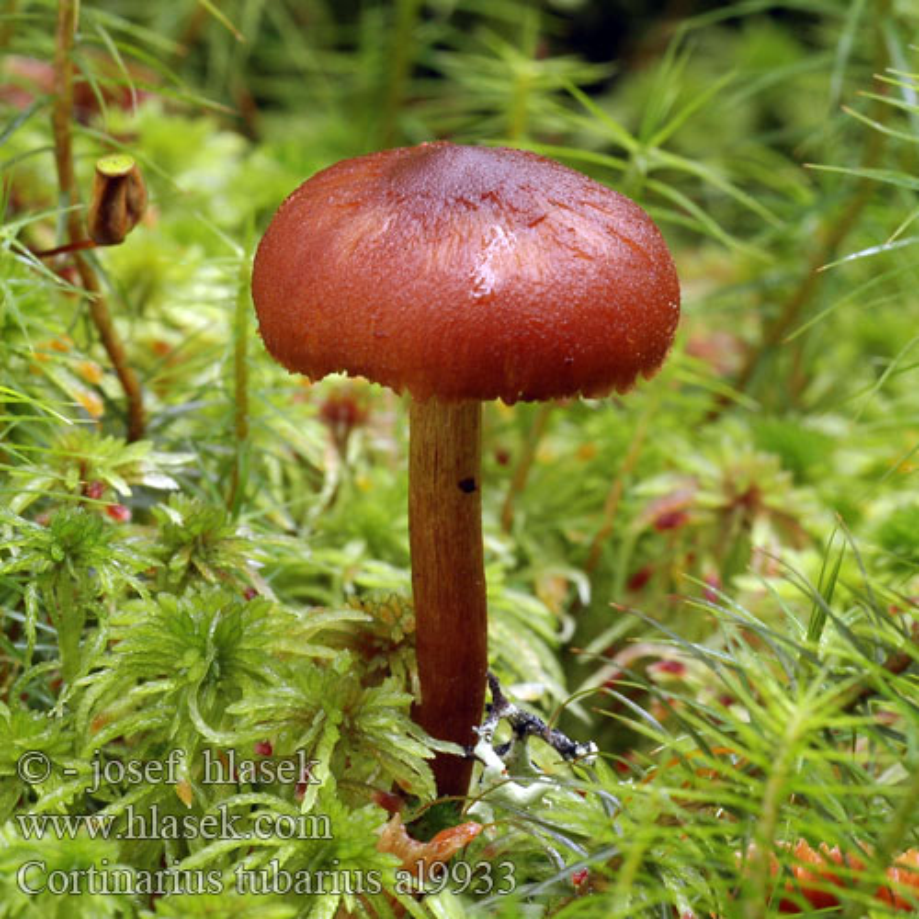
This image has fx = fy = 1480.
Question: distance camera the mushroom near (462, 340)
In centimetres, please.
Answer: Around 13 centimetres

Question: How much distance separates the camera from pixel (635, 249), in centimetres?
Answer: Around 13 centimetres

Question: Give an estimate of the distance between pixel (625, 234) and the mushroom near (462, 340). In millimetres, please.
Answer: Around 20 millimetres

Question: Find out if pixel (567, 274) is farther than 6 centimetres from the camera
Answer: Yep

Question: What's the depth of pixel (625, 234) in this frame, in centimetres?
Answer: Around 13 centimetres

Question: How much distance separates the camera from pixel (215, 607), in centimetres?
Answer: Around 15 centimetres

